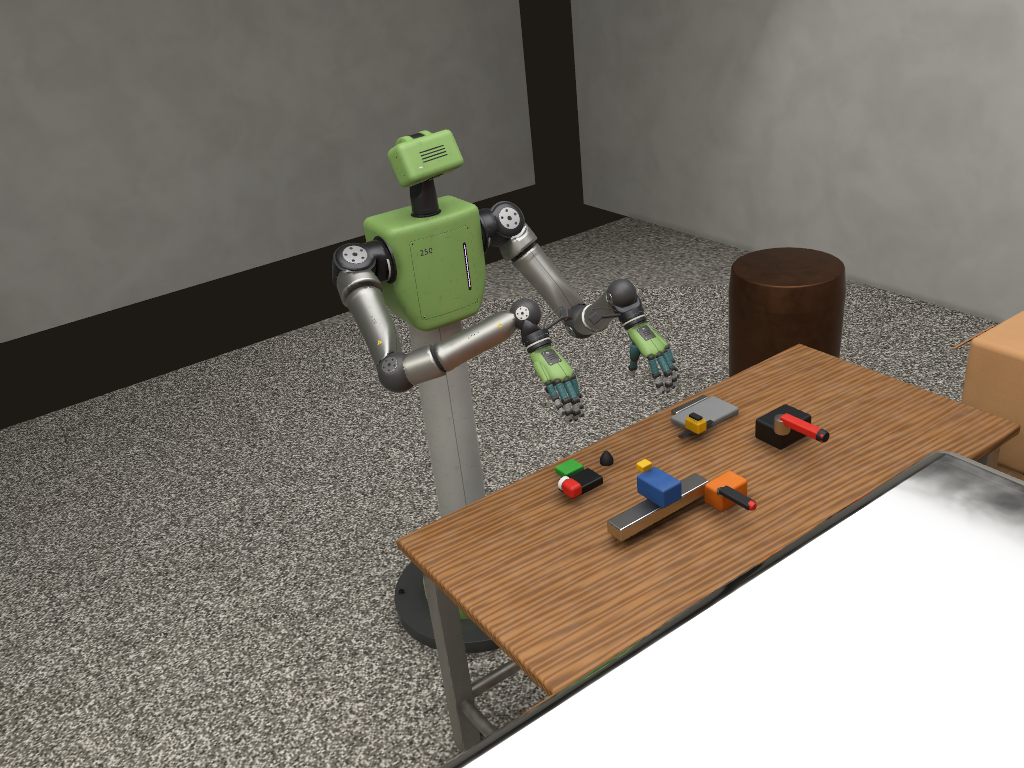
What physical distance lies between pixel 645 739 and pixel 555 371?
50.80 inches

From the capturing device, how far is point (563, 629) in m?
1.801

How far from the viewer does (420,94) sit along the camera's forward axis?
6477 mm

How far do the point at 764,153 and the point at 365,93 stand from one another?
2.790m

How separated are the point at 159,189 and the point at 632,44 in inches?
124.02

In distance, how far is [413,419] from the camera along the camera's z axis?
408.6cm

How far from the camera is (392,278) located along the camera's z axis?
2.304m

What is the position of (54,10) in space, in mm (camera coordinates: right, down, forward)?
(-2568, -2096, 5017)

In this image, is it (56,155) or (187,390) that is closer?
(187,390)

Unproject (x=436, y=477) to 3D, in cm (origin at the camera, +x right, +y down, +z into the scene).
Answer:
(-23.0, 28.5, 272.4)

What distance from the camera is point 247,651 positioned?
9.398 feet

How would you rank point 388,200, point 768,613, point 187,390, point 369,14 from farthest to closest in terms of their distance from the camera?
point 388,200 → point 369,14 → point 187,390 → point 768,613

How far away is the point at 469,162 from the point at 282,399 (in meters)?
3.185

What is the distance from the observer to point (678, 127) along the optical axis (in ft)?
18.539

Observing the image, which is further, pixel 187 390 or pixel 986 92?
pixel 187 390

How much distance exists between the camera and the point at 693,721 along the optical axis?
2.408 ft

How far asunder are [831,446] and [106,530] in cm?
276.8

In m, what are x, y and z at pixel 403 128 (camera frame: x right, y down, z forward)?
(-0.788, -1.855, 6.489)

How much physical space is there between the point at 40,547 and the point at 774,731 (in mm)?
3467

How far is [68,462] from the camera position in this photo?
4057mm

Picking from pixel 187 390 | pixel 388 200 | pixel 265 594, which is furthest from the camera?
pixel 388 200

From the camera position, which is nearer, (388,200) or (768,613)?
(768,613)

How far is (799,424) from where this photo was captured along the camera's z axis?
2.180 m
